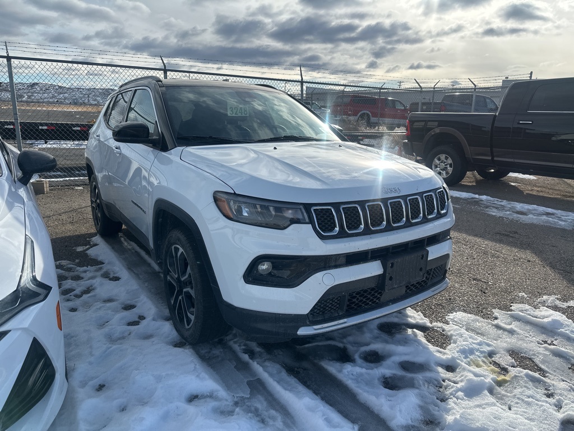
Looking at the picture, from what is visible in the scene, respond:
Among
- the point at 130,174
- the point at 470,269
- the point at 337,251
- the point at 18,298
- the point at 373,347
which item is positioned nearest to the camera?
the point at 18,298

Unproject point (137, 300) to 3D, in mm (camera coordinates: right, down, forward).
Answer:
(-1241, 703, 3535)

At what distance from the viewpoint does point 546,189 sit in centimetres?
855

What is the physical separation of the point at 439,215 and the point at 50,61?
25.4ft

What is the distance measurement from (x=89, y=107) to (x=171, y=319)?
419 inches

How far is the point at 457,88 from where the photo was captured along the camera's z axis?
13.5m

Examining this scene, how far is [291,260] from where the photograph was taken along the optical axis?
2.24m

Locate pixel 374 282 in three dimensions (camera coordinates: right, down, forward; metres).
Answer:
(0.50, 0.38, 2.43)

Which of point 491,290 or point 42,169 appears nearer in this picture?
point 42,169

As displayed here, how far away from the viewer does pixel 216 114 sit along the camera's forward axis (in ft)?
11.4

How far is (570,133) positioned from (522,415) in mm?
6012

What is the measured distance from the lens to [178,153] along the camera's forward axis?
2963mm

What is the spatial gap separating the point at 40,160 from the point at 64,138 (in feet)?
25.8

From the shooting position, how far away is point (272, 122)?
145 inches

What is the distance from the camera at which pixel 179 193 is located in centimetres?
270

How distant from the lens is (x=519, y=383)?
8.35 ft

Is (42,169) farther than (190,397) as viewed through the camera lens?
Yes

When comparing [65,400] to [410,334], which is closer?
[65,400]

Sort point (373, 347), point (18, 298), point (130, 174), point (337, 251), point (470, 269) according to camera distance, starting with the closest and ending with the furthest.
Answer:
1. point (18, 298)
2. point (337, 251)
3. point (373, 347)
4. point (130, 174)
5. point (470, 269)

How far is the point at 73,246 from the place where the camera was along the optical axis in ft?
16.4

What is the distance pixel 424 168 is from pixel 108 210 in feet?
10.8

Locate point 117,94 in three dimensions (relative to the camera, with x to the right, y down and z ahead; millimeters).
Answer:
(-1878, -1338, 4730)

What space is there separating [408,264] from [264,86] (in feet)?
8.71
